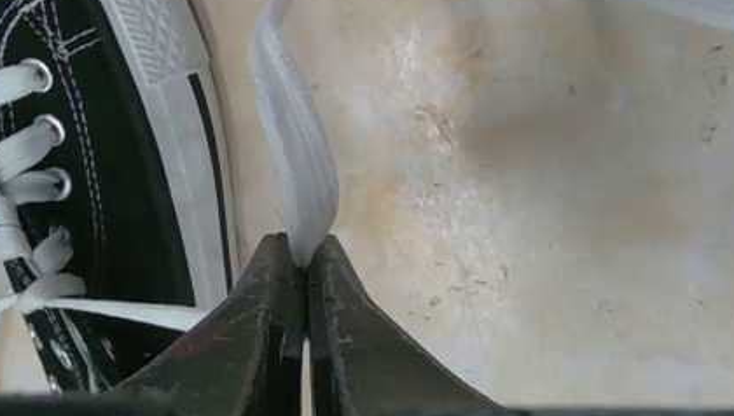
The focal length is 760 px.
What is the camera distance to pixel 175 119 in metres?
0.189

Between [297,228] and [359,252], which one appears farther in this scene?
[359,252]

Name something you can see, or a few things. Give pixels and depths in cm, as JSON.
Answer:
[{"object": "shoe", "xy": [91, 124], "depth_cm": 19.0}]

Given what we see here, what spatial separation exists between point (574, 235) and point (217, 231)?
3.66 inches

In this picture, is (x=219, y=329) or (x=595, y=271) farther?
(x=595, y=271)

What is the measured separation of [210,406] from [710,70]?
4.49 inches

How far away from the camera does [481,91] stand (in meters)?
0.165

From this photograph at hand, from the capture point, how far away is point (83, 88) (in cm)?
18.5

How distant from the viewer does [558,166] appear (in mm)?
163

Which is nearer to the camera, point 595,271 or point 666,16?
point 666,16

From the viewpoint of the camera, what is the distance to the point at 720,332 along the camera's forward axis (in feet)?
0.522

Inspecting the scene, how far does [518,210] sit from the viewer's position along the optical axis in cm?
17.2

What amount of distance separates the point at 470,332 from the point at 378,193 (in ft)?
0.134

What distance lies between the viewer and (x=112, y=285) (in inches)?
8.07

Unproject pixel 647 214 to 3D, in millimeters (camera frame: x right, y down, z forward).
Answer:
(57, 1, 158)

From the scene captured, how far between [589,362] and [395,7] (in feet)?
0.299

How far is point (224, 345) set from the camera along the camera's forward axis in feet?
0.296

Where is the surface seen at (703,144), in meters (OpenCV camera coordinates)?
(0.064, -0.012, 0.147)
